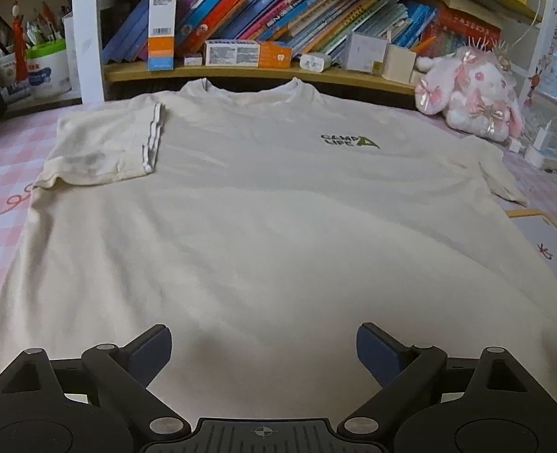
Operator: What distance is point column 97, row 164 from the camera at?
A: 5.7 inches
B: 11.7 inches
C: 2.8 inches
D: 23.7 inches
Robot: B
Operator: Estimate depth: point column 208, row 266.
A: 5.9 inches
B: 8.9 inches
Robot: B
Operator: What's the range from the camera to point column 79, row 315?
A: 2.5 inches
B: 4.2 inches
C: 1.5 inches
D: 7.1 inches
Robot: D
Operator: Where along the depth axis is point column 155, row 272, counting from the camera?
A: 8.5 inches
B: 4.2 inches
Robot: A
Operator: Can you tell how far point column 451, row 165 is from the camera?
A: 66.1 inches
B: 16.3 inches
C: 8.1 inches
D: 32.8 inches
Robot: B
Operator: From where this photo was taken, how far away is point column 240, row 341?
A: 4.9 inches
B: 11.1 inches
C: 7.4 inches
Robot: C
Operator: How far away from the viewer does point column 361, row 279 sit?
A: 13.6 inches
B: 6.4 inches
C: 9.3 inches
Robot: C
